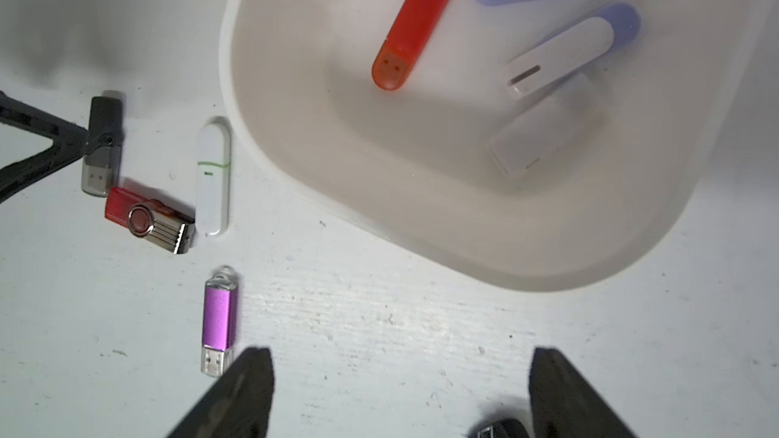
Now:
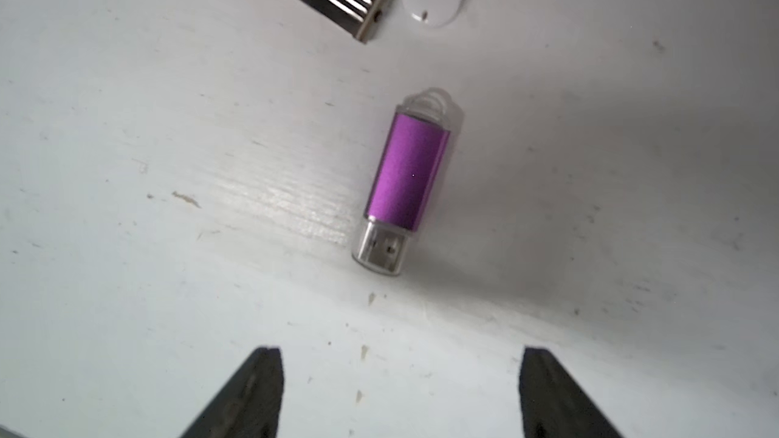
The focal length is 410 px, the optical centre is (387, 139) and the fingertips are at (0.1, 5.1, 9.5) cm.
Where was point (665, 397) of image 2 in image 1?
[387, 421]
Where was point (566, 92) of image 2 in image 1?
[287, 256]
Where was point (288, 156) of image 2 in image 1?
[165, 317]
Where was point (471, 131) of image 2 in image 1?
[248, 284]
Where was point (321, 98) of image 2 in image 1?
[175, 282]
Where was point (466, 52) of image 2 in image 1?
[236, 244]
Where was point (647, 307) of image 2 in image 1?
[359, 366]
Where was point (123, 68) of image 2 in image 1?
[80, 286]
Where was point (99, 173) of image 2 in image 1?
[75, 347]
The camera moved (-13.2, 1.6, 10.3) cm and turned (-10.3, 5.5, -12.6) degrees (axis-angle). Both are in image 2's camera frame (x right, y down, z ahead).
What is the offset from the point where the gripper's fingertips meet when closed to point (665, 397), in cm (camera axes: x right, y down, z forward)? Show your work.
Same point in image 1: (387, 421)
Lens distortion: small
Corrected for the turn = (387, 421) rotated by (10.3, -5.5, 12.6) degrees = (301, 316)
Disparity in x = 301 - 665 = -364 px
Pixels from centre = 301 - 387 = -86 px
Depth = (focal length × move right - pixels from centre × move ahead) / disparity = (410 × (-13.2) - (-86) × 10.3) / (-364) = (-5412 - (-885.8)) / (-364) = -4526.2 / (-364) = 12.4 cm
Right of the camera ≈ 8.4 cm
Down from the camera ≈ 7.3 cm
From the fingertips = (right, down, depth) - fingertips = (8.4, 7.3, 12.4) - (0.1, 5.1, 9.5) = (8.3, 2.2, 2.9) cm
Between the fingers? no
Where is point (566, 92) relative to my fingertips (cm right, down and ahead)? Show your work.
Same point in image 1: (287, 256)
Lens distortion: small
Corrected for the turn = (287, 256) rotated by (10.3, -5.5, 12.6) degrees = (233, 154)
Disparity in x = 233 - 566 = -333 px
Pixels from centre = 233 - 387 = -154 px
Depth = (focal length × move right - pixels from centre × move ahead) / disparity = (410 × (-13.2) - (-154) × 10.3) / (-333) = (-5412 - (-1586.2)) / (-333) = -3825.8 / (-333) = 11.5 cm
Right of the camera = (x - centre x) × depth / focal length = (566 - 387) × 11.5 / 410 = 5.0 cm
Down from the camera = (y - centre y) × depth / focal length = (92 - 139) × 11.5 / 410 = -1.3 cm
From the fingertips = (right, down, depth) - fingertips = (5.0, -1.3, 11.5) - (0.1, 5.1, 9.5) = (4.9, -6.4, 2.0) cm
Between the fingers? no
